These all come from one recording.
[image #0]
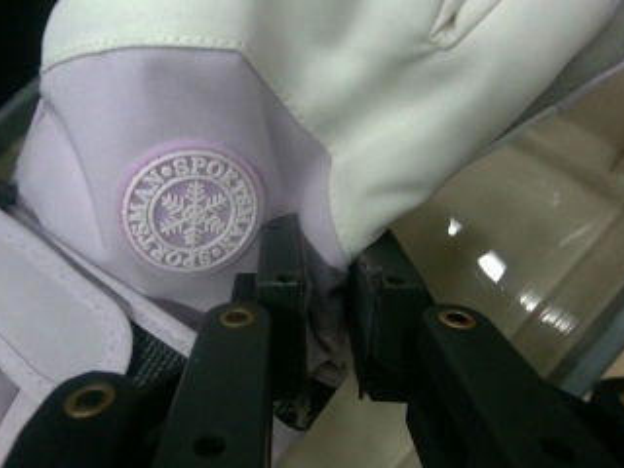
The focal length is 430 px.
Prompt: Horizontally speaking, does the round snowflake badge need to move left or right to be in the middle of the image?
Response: right

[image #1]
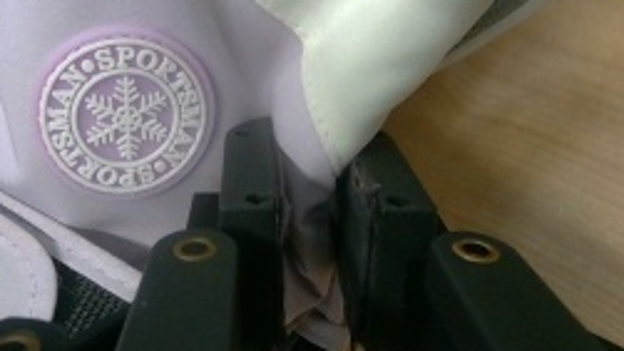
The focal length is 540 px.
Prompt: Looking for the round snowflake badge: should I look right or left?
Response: left

